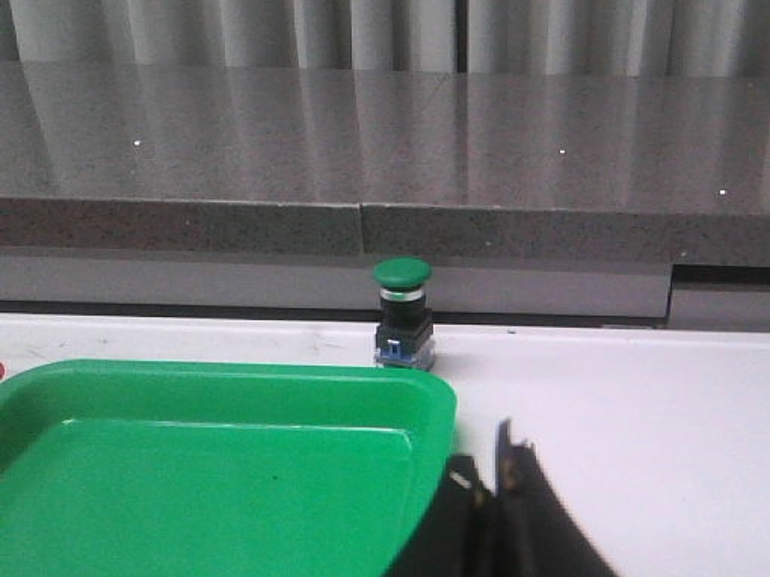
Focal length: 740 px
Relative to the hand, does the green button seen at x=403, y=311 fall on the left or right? Left.
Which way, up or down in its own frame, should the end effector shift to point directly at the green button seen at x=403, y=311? Down.
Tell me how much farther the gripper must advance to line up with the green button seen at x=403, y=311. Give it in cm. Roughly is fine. 34 cm.
